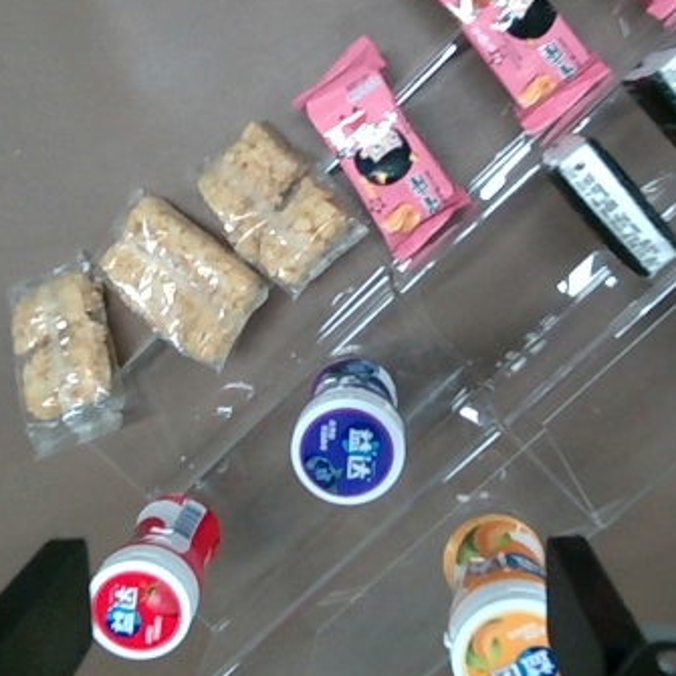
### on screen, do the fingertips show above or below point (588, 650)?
Above

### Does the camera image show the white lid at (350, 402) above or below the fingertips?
Above

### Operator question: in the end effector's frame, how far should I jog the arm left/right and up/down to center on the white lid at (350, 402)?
Left by 0.003 m, then down by 0.033 m

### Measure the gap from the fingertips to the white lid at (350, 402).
Around 0.214 m

